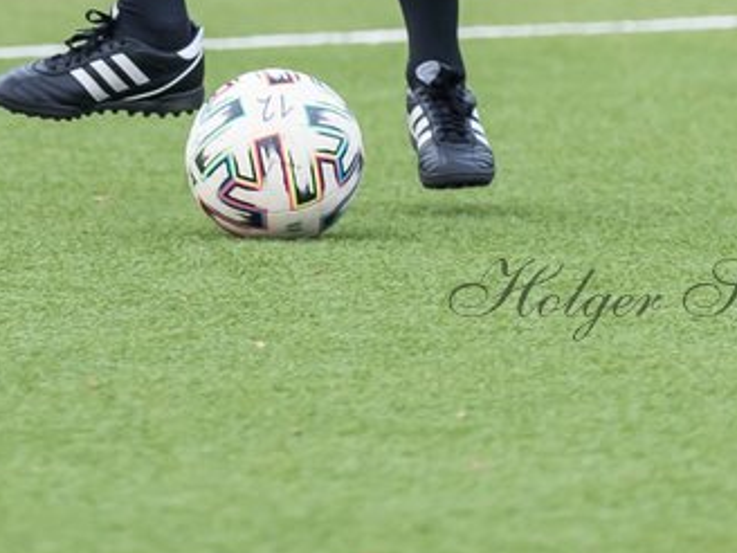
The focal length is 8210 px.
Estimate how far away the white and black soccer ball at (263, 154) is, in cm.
1086.7
